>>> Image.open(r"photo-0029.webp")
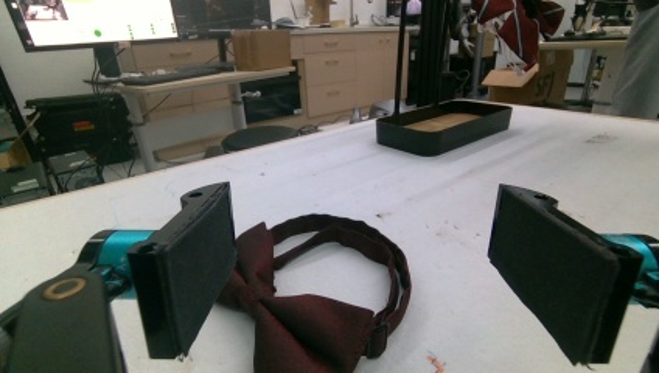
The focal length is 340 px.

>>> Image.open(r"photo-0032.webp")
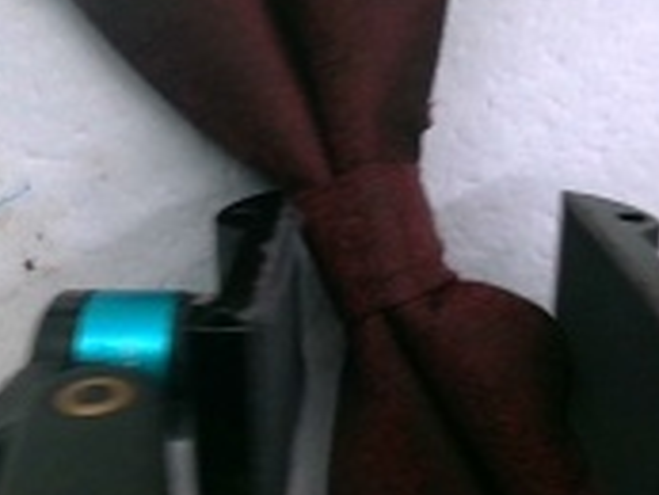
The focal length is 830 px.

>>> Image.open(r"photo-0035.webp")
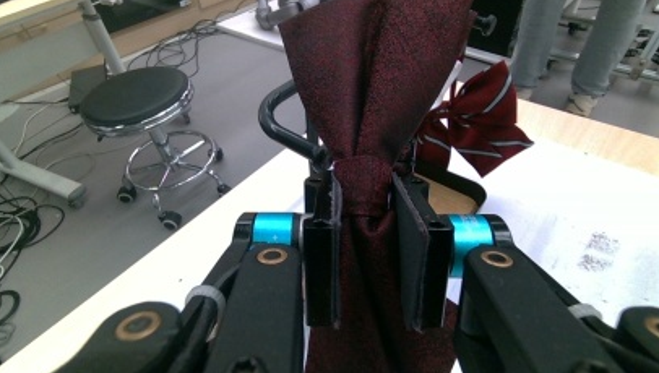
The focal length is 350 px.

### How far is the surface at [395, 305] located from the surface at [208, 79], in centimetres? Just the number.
206

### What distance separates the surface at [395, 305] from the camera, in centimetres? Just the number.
9

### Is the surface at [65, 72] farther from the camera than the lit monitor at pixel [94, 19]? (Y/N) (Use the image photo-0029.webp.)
Y

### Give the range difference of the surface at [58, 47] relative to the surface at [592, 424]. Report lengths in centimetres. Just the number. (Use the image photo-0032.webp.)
3

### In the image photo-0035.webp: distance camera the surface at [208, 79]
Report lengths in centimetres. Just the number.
193

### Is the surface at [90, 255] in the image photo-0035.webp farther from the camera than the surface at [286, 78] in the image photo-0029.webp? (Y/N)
N

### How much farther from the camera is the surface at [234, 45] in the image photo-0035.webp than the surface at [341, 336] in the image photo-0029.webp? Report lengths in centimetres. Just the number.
208

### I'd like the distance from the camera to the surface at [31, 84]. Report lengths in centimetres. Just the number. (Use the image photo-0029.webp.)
227

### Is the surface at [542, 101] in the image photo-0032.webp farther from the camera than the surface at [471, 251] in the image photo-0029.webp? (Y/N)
N

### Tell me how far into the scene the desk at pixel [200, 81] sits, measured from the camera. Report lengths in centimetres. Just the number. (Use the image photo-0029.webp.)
137

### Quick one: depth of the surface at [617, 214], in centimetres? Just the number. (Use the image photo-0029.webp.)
26

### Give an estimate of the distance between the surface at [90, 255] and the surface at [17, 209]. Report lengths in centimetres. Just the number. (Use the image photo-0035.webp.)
43

